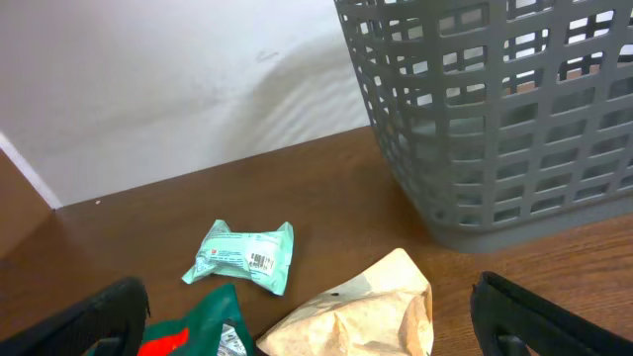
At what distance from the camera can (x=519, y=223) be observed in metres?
0.29

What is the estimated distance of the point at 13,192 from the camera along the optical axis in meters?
0.59

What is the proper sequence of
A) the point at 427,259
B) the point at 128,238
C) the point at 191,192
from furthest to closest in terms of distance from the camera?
the point at 191,192 → the point at 128,238 → the point at 427,259

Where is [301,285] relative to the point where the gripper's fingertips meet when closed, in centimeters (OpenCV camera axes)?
(-1.7, 7.4, 23.1)

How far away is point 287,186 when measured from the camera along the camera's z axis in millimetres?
503

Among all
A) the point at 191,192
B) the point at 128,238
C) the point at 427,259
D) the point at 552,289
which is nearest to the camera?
the point at 552,289

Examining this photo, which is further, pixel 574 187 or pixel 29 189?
pixel 29 189

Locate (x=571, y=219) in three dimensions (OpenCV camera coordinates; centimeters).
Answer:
(23.4, 3.7, 29.4)

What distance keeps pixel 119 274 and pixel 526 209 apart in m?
0.47

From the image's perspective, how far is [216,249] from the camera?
0.34m

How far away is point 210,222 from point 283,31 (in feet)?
1.08

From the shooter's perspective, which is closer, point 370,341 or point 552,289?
point 370,341

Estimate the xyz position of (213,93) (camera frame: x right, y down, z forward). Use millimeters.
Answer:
(-189, -154, 576)

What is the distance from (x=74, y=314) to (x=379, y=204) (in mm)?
363

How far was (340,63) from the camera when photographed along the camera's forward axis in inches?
22.03

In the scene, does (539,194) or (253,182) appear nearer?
(539,194)

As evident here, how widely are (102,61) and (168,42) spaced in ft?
0.40

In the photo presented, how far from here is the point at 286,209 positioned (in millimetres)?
450

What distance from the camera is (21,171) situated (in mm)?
620

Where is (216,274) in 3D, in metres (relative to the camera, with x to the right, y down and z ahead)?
(-0.119, 0.110, 0.371)

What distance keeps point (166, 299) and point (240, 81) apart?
37.3 centimetres

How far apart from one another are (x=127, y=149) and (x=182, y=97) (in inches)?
6.41

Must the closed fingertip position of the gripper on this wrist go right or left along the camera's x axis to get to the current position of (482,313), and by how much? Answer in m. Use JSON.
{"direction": "right", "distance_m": 0.048}

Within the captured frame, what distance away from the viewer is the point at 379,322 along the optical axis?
0.23m

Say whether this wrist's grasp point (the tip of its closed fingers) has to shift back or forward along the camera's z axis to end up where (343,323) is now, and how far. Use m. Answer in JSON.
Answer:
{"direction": "forward", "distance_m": 0.124}

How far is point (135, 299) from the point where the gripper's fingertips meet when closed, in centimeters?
5.0

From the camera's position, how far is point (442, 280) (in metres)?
0.29
